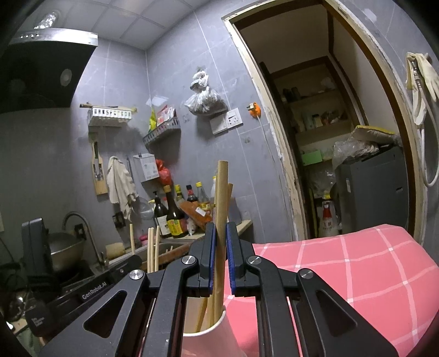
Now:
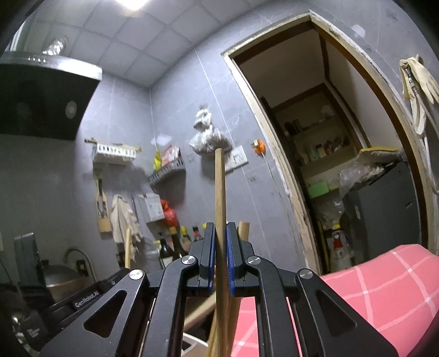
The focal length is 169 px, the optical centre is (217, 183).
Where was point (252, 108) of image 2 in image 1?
[250, 72]
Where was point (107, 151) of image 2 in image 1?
[102, 114]
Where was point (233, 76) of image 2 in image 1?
[233, 40]
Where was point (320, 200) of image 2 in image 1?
[312, 169]
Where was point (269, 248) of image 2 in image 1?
[260, 211]
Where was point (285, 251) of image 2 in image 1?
[275, 214]
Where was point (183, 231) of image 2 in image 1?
[177, 189]
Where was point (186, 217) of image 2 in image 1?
[180, 176]
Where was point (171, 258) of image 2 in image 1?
[165, 217]
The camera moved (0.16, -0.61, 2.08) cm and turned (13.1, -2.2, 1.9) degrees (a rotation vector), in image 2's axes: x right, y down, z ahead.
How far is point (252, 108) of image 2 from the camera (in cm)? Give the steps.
Same point in image 1: (250, 72)
Lens distortion: too large to triangulate
Depth: about 79.7 cm
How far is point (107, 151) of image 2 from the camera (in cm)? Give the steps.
Same point in image 1: (102, 114)
Lens distortion: too large to triangulate
Depth: about 74.1 cm
